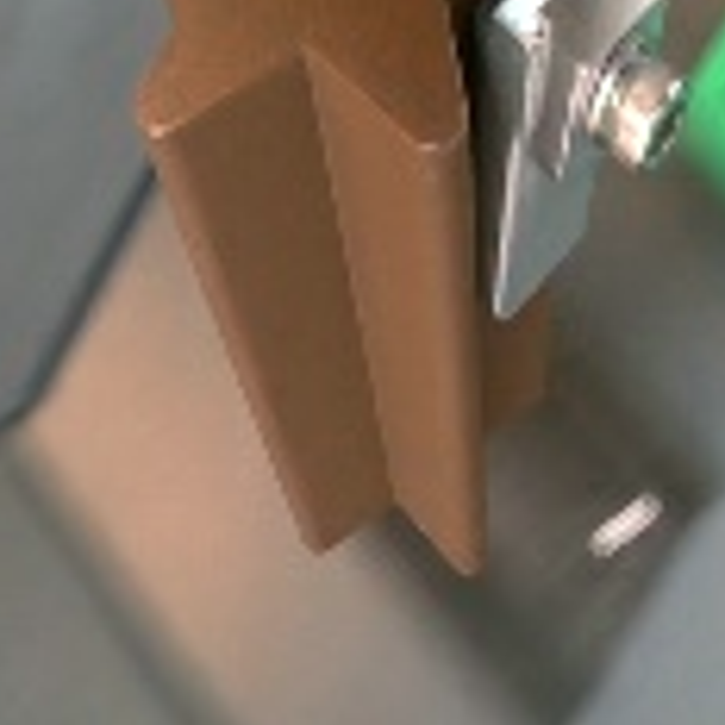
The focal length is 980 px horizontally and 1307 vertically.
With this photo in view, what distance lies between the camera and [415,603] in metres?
0.44

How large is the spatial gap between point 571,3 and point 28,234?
442mm

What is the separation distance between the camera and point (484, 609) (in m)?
0.41

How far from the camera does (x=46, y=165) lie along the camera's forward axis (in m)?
0.49

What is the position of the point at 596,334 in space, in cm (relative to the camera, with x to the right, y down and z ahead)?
(10.2, -0.9, 42.1)

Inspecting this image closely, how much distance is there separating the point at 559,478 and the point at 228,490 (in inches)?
6.52

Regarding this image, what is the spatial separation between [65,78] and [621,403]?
11.39 inches

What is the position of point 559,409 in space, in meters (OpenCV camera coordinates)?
(0.085, 0.015, 0.418)

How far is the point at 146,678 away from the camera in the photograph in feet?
1.60

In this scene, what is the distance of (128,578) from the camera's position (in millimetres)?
507

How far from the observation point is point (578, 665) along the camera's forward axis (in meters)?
0.41

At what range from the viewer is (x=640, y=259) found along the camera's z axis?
41.5 centimetres

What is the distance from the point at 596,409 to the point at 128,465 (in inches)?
9.55

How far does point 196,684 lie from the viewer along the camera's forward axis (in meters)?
0.49

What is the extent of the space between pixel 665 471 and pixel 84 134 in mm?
303

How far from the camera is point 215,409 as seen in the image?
49.0 centimetres

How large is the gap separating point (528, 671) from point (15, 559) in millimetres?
268

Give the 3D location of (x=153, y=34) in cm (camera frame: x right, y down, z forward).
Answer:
(-10.3, -12.2, 48.0)
